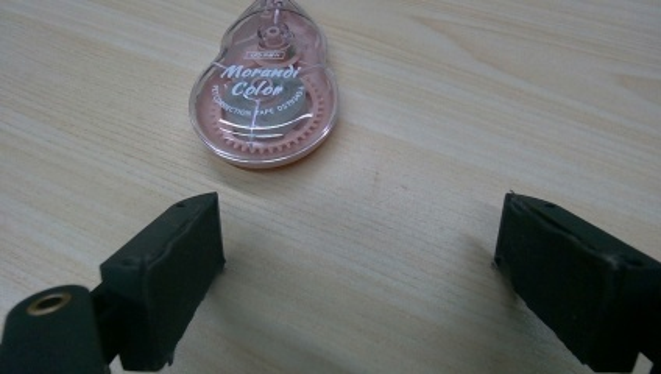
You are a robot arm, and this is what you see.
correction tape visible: True
